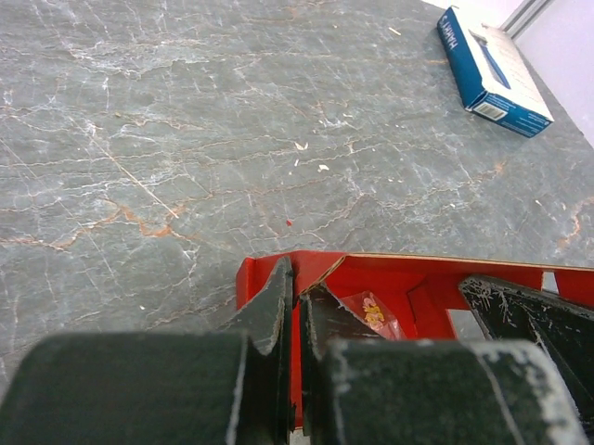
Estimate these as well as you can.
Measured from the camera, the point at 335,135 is 31.3 cm away.
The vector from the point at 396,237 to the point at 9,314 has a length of 23.8 cm.
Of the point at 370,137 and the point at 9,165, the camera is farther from the point at 370,137.
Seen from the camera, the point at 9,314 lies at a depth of 16.0 cm.
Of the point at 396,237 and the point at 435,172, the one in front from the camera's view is the point at 396,237.
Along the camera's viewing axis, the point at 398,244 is 27.8 cm out.
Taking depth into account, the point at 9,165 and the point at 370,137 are 26.4 cm apart.
